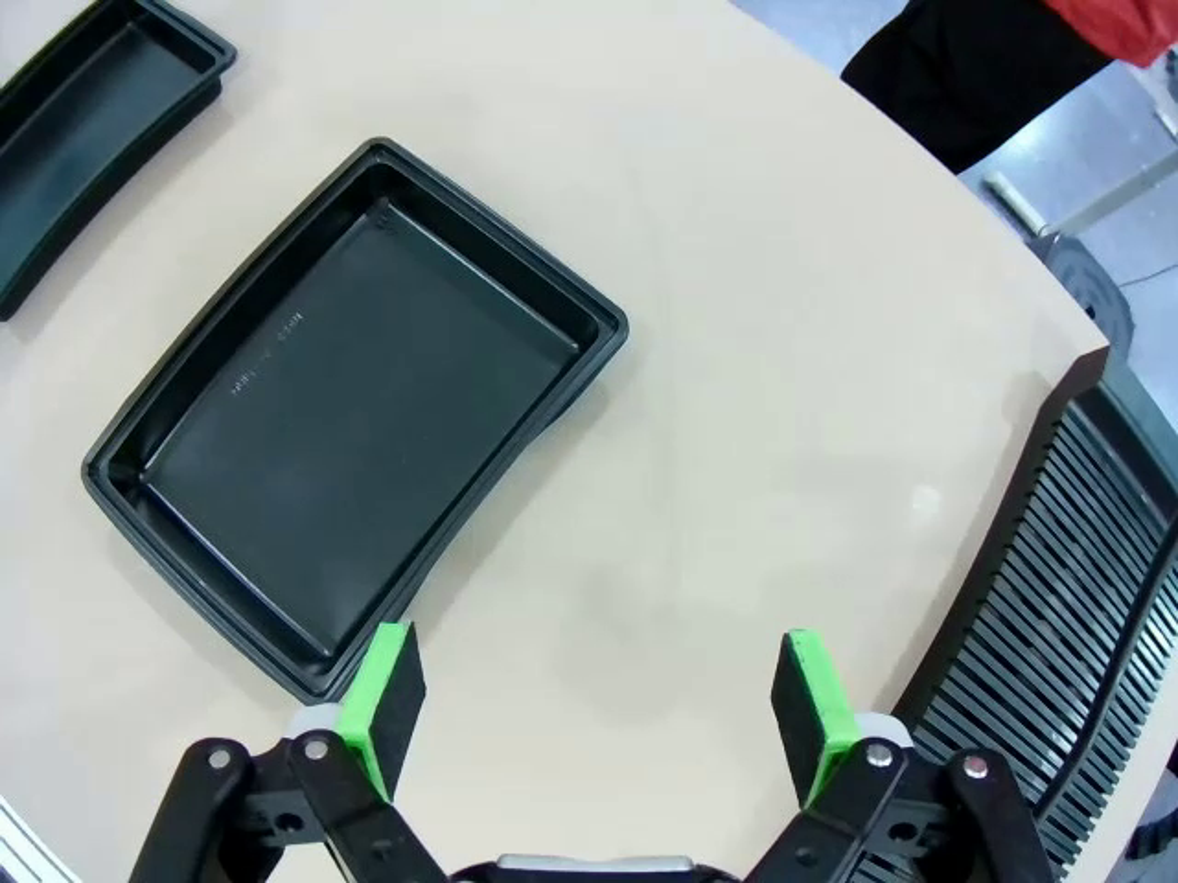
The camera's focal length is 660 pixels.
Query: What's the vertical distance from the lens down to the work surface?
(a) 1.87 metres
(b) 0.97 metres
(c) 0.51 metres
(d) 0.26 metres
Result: d
